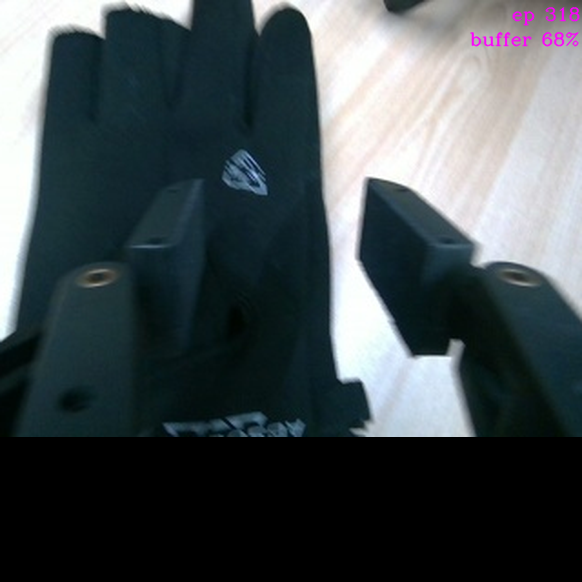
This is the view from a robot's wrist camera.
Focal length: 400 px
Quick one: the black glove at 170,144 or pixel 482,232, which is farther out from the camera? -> pixel 482,232
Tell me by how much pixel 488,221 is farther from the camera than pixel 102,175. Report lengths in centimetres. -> 4.6 centimetres
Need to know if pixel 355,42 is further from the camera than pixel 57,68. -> yep
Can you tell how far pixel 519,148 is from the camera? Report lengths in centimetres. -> 20.3 centimetres
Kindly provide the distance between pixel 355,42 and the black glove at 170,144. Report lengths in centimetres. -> 11.5 centimetres
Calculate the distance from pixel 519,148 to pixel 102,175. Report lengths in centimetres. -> 19.2 centimetres
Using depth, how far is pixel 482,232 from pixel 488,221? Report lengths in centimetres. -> 0.7 centimetres
